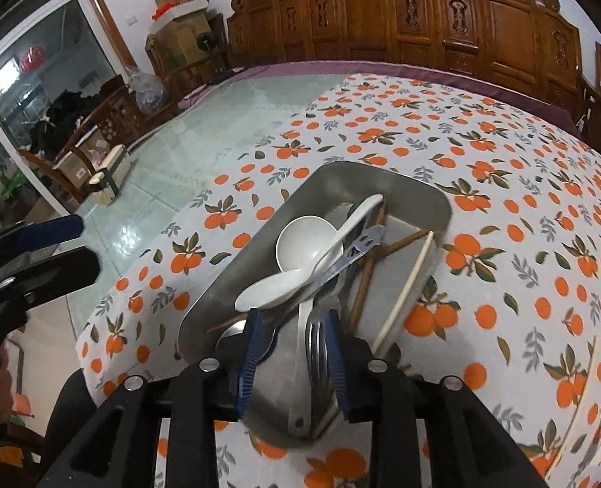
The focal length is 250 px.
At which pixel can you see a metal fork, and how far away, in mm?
(315,338), 157 mm

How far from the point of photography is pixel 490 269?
177 mm

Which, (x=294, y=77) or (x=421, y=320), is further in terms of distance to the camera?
(x=294, y=77)

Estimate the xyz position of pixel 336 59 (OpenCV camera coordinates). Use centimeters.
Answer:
(19.6, -98.3, 107.8)

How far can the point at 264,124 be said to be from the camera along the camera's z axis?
447 millimetres

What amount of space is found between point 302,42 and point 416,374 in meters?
1.578

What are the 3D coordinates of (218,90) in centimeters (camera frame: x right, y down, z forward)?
(-28.5, -55.3, 75.1)

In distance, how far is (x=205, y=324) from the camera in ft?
0.567

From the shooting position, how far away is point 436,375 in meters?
0.143

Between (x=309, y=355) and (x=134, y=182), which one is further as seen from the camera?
(x=134, y=182)

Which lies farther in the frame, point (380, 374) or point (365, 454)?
point (365, 454)

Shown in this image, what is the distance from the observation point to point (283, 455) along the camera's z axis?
5.22 inches

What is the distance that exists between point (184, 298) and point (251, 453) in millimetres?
164

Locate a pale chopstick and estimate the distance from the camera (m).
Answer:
[409,282], 0.187 m

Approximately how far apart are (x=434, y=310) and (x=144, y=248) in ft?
1.186

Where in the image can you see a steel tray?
(336, 179)

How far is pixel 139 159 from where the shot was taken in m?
0.558

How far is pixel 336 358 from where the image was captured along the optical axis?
87 mm

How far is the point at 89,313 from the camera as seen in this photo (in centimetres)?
26.8

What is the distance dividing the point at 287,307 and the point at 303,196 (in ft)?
0.310
